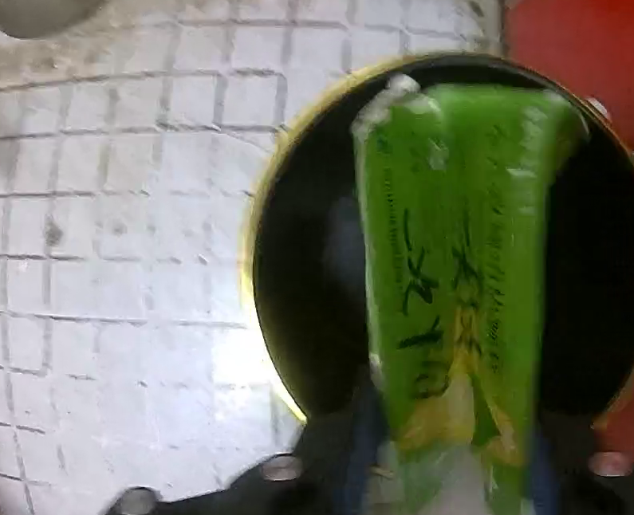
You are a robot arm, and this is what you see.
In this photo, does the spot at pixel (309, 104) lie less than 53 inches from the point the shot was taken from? yes
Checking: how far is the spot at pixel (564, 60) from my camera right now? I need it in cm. approx. 45.3 centimetres
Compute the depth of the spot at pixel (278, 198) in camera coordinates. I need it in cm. approx. 24.9 centimetres
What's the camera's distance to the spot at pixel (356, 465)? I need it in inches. approx. 3.2 inches
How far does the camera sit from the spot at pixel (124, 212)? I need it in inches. approx. 28.3 inches
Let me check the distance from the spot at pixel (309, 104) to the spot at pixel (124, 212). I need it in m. approx. 0.329 metres
